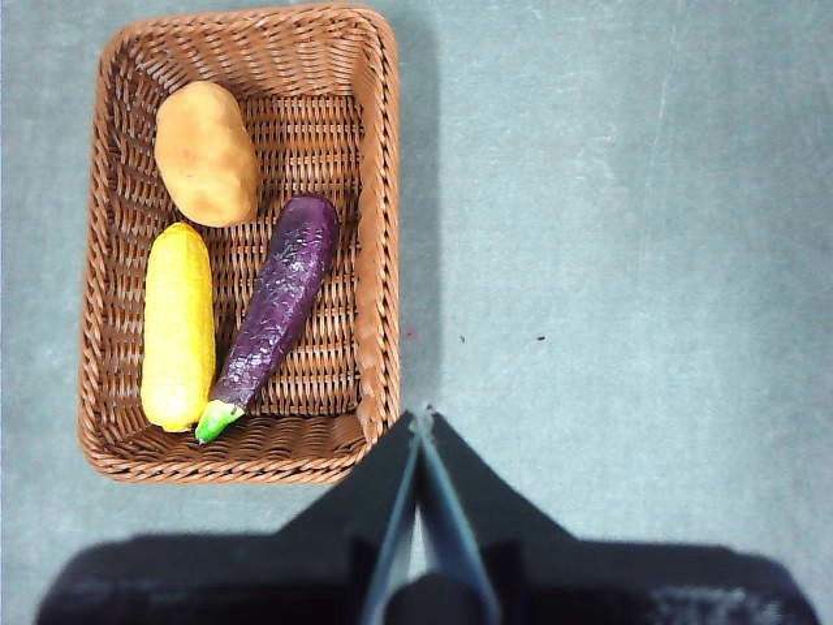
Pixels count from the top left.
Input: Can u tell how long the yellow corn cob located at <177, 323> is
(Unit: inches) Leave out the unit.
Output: 5.2
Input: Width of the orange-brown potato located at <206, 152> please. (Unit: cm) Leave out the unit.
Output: 5.8
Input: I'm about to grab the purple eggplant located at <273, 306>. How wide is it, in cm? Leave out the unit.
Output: 3.4
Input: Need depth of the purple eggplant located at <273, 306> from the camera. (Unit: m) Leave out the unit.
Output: 0.361
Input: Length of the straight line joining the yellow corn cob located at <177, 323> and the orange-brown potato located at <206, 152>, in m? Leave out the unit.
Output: 0.105
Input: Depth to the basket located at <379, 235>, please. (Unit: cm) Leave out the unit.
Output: 34.9
